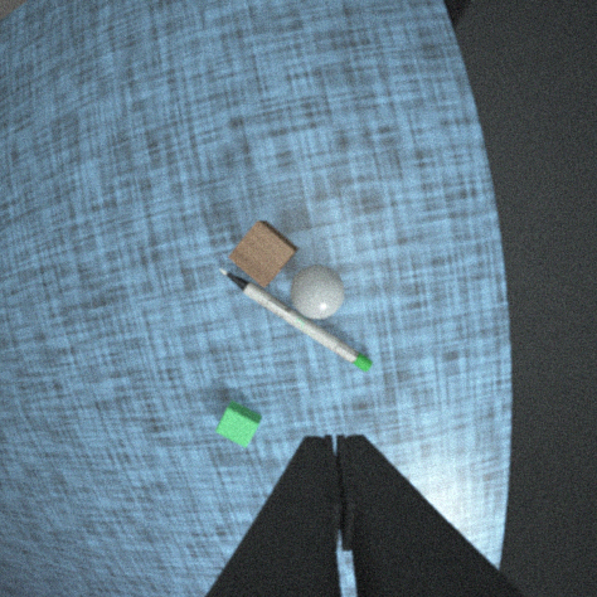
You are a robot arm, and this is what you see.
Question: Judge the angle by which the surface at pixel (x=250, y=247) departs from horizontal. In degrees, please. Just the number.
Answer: 0

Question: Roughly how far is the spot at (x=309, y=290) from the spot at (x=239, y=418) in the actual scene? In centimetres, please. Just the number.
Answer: 13

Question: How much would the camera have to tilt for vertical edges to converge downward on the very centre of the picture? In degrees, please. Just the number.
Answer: 12

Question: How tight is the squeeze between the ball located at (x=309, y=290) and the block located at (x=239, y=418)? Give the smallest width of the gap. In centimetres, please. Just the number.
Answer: 10

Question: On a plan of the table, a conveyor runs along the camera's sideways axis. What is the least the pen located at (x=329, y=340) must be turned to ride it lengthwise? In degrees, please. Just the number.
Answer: 33

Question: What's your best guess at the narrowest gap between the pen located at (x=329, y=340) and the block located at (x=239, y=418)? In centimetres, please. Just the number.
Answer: 9

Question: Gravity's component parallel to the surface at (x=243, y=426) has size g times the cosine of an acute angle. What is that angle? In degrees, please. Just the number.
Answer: 89

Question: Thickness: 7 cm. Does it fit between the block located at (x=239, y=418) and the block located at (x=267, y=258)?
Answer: yes

